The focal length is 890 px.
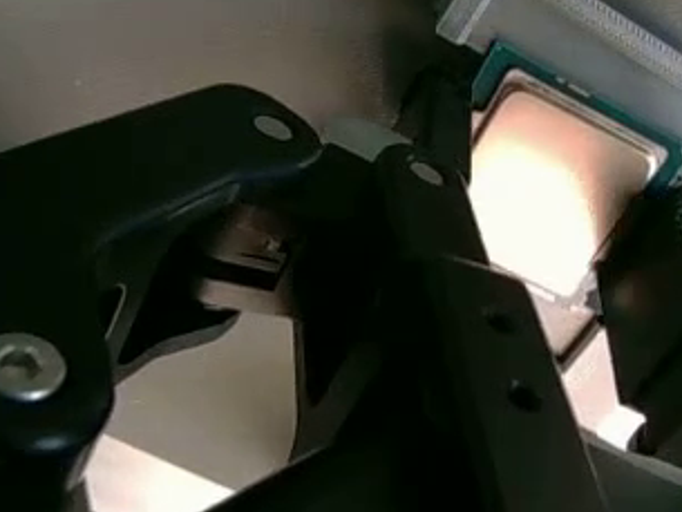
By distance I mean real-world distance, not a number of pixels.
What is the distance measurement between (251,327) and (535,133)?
73 millimetres

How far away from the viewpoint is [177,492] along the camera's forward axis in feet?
0.708

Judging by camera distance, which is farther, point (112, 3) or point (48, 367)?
point (112, 3)

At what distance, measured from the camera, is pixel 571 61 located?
135 mm

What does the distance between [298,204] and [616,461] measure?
0.162ft

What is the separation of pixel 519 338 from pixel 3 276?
1.83 inches

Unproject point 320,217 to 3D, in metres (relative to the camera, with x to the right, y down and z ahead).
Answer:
(-0.002, -0.005, 0.111)

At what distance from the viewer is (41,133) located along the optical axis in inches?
6.61

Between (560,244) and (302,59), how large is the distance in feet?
0.178

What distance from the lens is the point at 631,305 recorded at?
140 mm

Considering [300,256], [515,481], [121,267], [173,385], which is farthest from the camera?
[173,385]

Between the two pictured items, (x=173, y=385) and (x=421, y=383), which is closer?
(x=421, y=383)

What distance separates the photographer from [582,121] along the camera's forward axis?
0.138 metres

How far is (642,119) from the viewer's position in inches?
5.47

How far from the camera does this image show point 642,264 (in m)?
0.140

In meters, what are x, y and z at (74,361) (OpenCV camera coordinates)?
(-0.020, 0.008, 0.073)

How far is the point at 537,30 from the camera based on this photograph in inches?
5.25

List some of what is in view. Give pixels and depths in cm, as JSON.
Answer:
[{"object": "cpu", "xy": [555, 179], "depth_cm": 14.4}, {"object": "low grey nest", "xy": [638, 54], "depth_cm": 13.2}]
